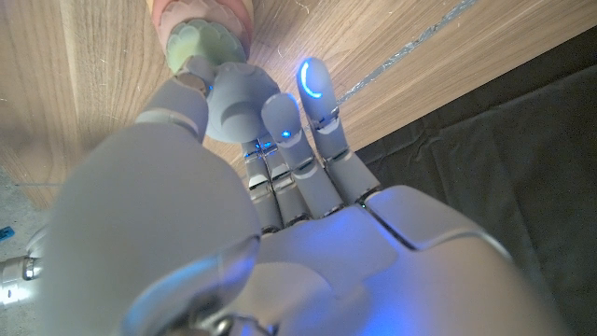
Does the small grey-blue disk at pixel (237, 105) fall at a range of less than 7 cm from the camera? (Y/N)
N
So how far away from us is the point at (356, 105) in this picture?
About 40.7 cm
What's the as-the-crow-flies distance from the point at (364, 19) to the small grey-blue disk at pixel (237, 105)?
About 20.7 cm
